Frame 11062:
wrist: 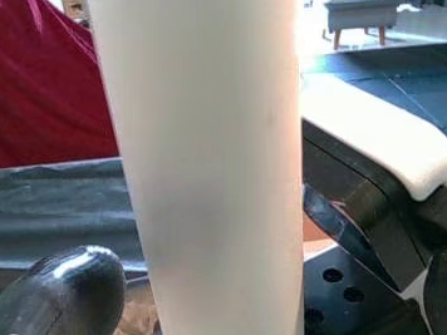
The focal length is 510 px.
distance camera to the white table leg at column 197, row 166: 8.2 centimetres
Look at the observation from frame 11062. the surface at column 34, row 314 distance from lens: 7.1 centimetres
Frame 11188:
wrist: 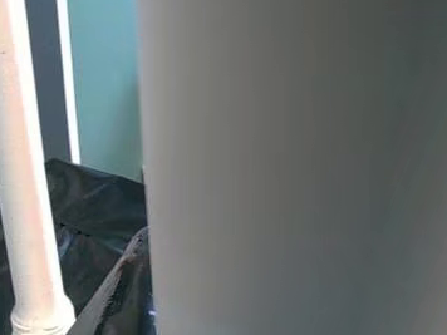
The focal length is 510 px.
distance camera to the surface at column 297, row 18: 4.1 centimetres
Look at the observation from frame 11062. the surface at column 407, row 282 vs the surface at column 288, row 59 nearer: The surface at column 288, row 59
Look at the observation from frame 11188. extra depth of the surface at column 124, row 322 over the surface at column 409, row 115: 2.1 centimetres
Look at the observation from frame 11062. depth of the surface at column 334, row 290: 13.2 centimetres
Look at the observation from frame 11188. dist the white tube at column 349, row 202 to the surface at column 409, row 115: 0.9 centimetres
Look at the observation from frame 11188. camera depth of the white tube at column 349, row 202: 4.5 centimetres
